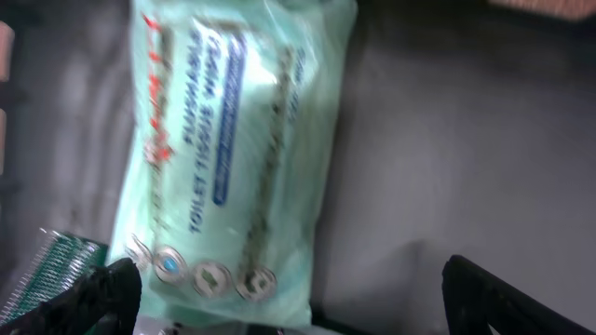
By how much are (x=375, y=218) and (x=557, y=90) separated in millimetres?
75

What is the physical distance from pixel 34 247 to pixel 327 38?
14.4 cm

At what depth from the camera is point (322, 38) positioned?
0.088 meters

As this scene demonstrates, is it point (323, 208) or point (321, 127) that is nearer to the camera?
point (321, 127)

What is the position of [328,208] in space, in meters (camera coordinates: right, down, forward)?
(0.011, 0.016, 0.118)

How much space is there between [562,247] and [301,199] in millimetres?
99

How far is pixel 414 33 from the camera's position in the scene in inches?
4.07

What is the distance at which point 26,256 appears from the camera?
125 mm

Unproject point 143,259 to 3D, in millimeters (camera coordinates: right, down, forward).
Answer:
(-54, 32, 105)

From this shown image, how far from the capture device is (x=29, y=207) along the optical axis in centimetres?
12.3

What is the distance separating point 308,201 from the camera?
10.0cm

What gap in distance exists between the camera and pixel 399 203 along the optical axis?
114 mm

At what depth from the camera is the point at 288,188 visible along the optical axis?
0.094 m

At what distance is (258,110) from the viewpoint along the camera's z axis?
8.8 centimetres

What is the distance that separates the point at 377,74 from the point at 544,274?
9.8 cm

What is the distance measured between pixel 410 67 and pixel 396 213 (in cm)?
5.4

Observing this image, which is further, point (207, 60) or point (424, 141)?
point (424, 141)

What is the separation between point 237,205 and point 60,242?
0.092 m

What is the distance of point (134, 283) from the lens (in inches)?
3.49

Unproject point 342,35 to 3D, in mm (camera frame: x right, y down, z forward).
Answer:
(13, -42, 95)
